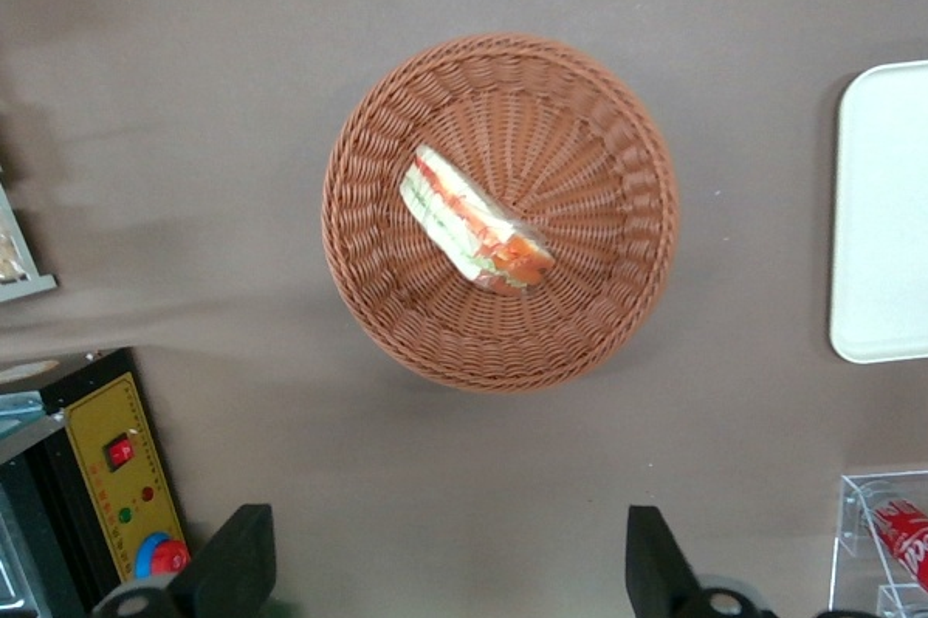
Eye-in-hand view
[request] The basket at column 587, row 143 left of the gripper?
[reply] no
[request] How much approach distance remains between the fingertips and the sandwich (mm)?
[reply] 285 mm
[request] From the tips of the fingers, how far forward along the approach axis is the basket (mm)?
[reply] 376 mm
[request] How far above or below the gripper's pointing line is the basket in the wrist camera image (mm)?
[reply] 145 mm up
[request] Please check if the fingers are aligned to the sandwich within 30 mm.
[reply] no
